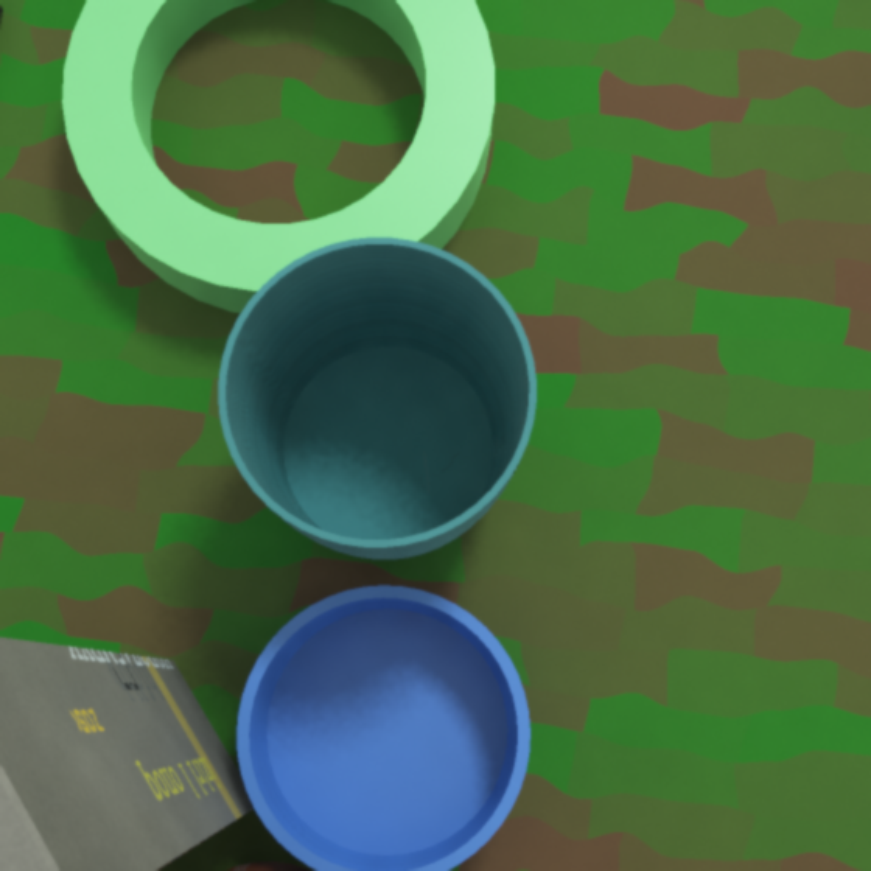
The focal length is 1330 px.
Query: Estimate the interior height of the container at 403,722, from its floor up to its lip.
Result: approximately 24 millimeters
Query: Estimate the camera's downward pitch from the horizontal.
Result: approximately 79 degrees
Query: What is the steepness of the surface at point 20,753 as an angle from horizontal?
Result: approximately 90 degrees
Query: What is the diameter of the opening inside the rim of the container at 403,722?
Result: approximately 62 millimeters
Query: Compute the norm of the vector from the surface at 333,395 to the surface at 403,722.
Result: approximately 86 millimeters
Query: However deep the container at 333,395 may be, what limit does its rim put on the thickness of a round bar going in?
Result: approximately 64 millimeters
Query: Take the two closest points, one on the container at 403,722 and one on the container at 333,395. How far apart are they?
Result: approximately 6 millimeters
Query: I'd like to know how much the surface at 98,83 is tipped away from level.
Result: approximately 0 degrees
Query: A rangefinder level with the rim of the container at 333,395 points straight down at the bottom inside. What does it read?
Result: approximately 68 millimeters
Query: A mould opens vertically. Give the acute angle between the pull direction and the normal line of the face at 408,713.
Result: approximately 0 degrees
